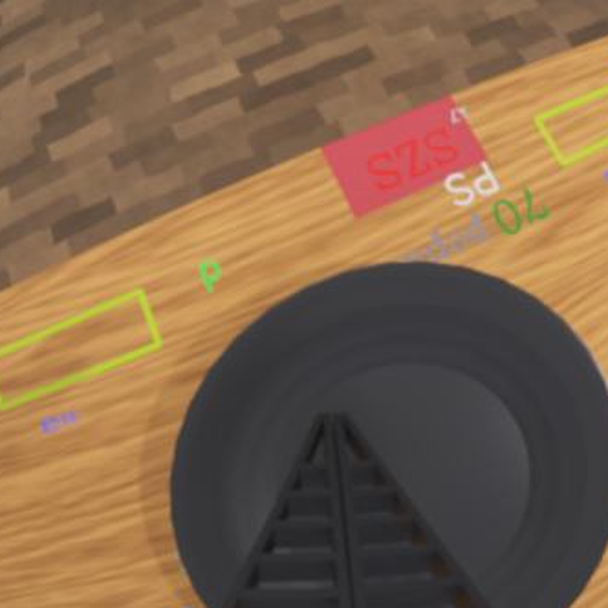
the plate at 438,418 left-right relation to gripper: right
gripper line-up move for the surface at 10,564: left 0.179 m and down 0.174 m
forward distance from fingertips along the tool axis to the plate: 0.080 m
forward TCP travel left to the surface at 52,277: 0.141 m
